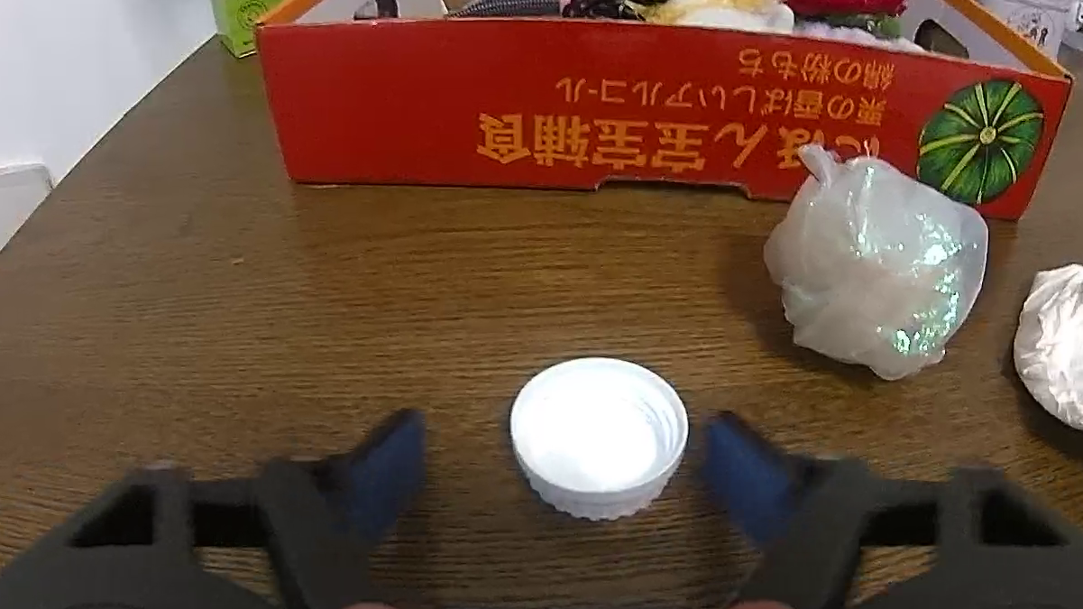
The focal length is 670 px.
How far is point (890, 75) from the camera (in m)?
0.213
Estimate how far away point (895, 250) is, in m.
0.148
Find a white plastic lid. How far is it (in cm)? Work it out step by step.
Position in the image: (598, 429)
Endpoints: (511, 438), (686, 438)
Apparent size = 686 - 511 = 175 px
Actual size ≈ 4.0 cm
Distance from the camera = focal length · actual size / apparent size = 670 · 4.0 / 175 = 15.3 cm
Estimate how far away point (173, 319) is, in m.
0.201
